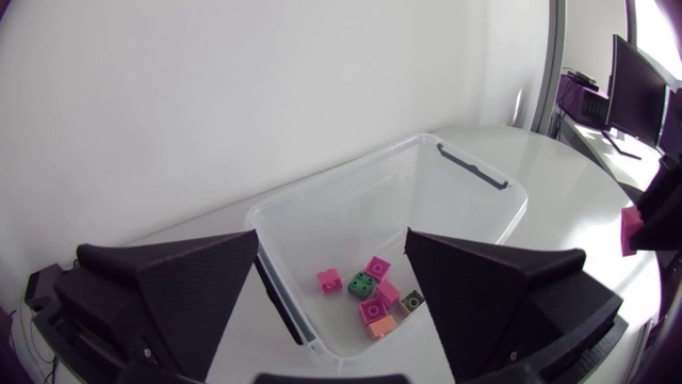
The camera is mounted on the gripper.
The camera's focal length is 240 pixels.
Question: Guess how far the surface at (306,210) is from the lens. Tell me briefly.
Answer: 27.2 cm.

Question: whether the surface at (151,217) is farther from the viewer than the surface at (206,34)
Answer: yes

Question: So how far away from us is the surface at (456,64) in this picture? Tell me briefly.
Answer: Depth: 62.0 cm.

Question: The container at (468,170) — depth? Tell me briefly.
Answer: It's about 29.1 cm away.

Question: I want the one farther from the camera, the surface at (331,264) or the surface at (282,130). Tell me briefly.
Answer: The surface at (282,130), by depth.

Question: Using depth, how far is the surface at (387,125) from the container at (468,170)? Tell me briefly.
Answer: Roughly 35.6 cm.

